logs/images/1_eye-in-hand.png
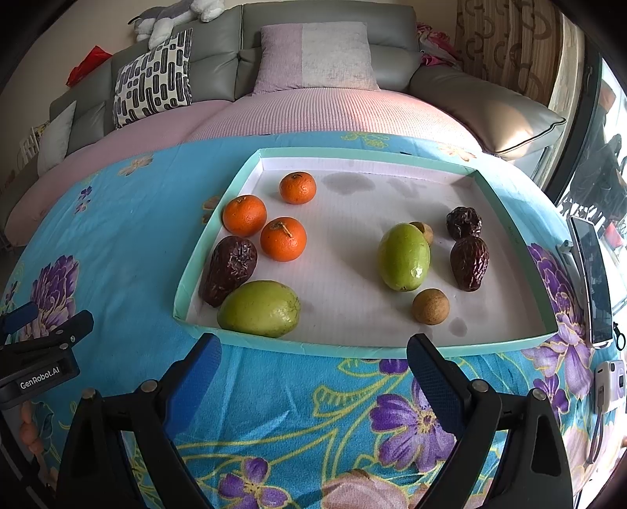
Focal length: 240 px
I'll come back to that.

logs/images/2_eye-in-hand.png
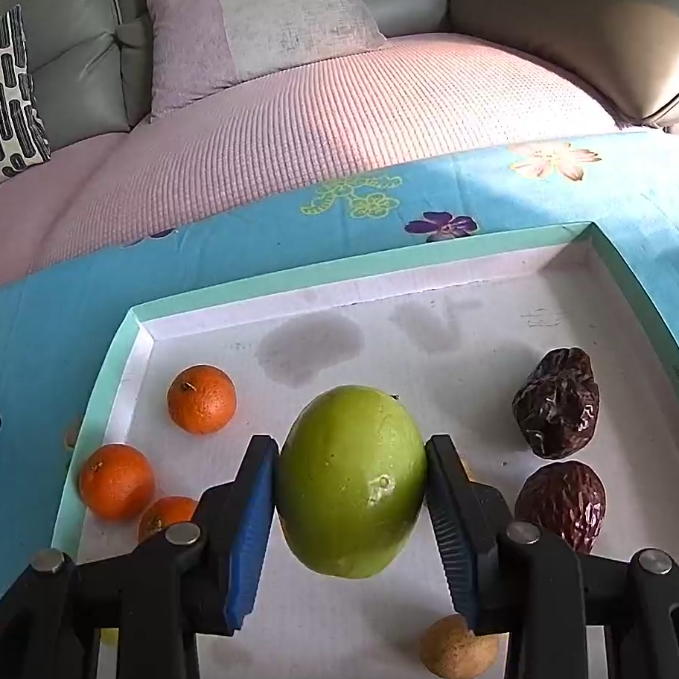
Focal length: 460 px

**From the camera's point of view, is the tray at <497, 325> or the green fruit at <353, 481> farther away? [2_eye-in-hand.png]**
It would be the tray.

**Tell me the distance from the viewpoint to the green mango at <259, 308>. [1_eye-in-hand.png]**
Estimated at 5.3 inches.

